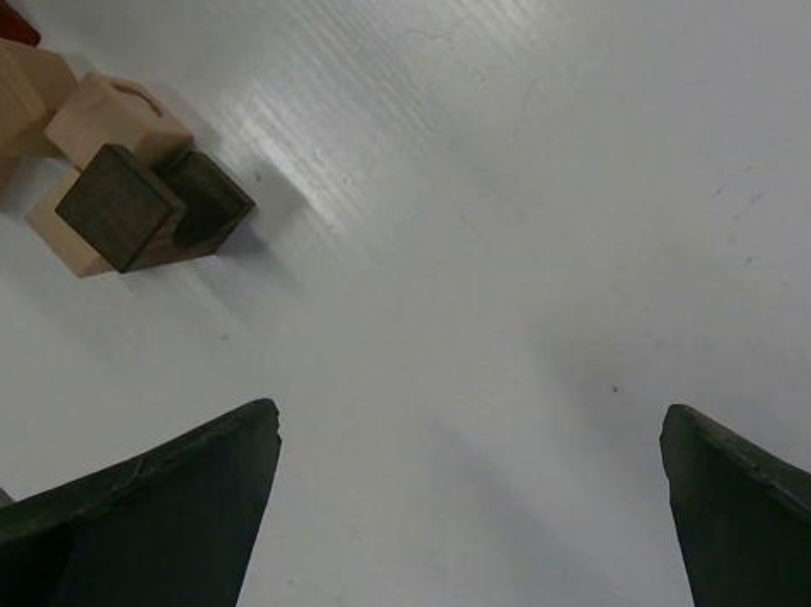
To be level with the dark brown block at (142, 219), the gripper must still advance three inches.
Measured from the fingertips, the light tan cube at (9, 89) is eight inches away.
